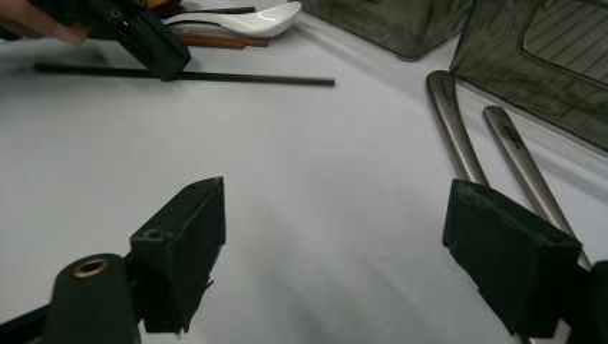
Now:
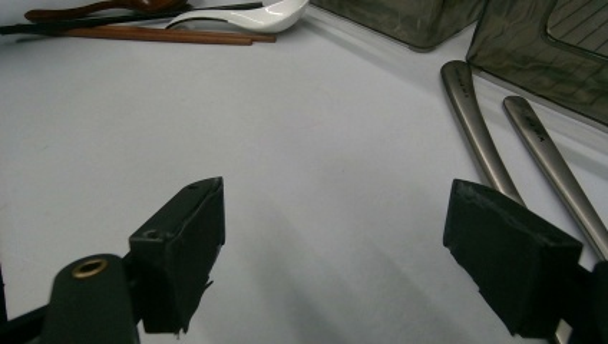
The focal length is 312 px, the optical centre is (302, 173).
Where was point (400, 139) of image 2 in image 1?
[387, 144]
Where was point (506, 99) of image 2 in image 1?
[486, 109]
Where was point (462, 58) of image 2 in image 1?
[446, 68]
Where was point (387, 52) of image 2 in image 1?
[376, 60]
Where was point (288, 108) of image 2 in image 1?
[280, 111]
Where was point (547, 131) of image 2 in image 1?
[522, 139]
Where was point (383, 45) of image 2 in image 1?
[372, 53]
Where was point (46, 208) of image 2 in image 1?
[36, 206]
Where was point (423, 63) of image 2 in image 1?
[410, 72]
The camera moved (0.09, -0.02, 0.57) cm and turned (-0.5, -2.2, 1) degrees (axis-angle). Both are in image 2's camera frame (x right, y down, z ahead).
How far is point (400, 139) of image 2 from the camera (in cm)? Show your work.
Same point in image 1: (387, 144)
Lens distortion: small
Without the rotation = (387, 144) rotated by (0.5, 2.2, -1) degrees = (400, 139)
Parallax in x = 400 − 400 = 0 px, too small to triangulate
Depth ≈ 16.4 cm
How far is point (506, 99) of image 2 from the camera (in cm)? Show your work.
Same point in image 1: (486, 109)
Lens distortion: small
Without the rotation = (486, 109) rotated by (0.5, 2.2, -1) degrees = (502, 101)
Parallax in x = 502 − 506 = -4 px, too small to triangulate
Depth ≈ 17.0 cm
